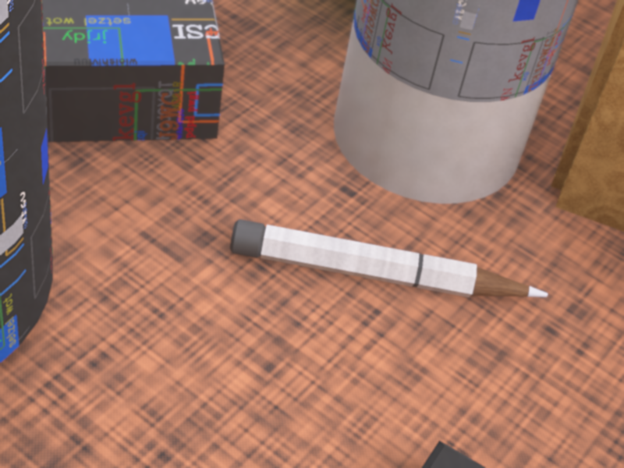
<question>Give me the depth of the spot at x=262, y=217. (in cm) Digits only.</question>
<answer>33.3</answer>
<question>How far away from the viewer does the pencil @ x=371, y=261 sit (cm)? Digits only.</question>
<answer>31.6</answer>
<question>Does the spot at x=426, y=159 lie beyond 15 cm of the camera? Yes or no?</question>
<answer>Yes.</answer>
